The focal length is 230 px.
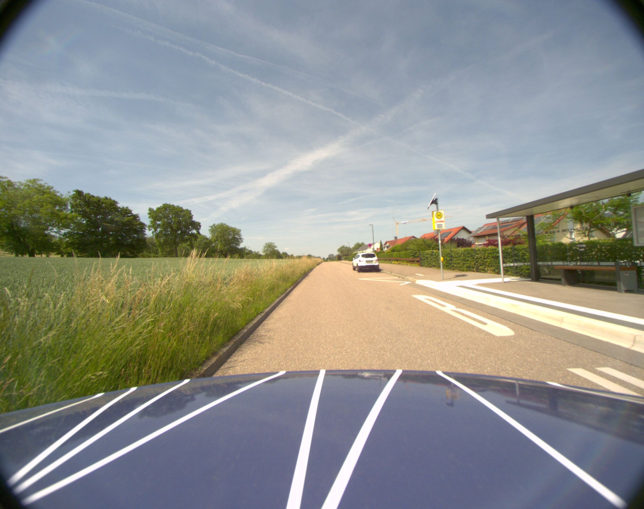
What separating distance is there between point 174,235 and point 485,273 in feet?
286

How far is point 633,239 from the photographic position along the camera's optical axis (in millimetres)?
5500

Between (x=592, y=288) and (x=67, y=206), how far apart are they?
2593 inches

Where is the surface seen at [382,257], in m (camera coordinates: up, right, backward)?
(-0.10, 8.68, -33.05)

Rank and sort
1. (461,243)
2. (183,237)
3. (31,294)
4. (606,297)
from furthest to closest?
1. (183,237)
2. (461,243)
3. (606,297)
4. (31,294)

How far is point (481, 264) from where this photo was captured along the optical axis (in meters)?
11.9

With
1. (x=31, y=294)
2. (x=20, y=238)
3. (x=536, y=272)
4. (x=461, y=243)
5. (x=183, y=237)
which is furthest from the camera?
(x=183, y=237)

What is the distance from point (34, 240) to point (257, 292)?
165 ft

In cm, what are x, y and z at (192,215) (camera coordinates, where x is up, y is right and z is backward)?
(1438, -4530, -7856)

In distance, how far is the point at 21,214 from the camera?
110ft

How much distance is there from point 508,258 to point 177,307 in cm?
1258

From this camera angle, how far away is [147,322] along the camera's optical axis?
285 centimetres

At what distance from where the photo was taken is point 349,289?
10.7m

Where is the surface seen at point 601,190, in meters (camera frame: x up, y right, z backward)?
(1.42, 5.96, -4.85)

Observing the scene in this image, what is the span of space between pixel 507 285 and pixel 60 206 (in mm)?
61385

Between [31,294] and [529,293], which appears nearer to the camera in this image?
[31,294]

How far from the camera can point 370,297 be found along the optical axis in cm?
853

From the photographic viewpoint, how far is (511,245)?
1184 centimetres

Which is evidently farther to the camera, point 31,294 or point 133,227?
point 133,227

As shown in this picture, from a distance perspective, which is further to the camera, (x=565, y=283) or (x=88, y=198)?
(x=88, y=198)

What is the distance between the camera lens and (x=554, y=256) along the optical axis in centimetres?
816

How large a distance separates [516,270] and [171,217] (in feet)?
306

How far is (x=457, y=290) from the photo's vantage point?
829 centimetres
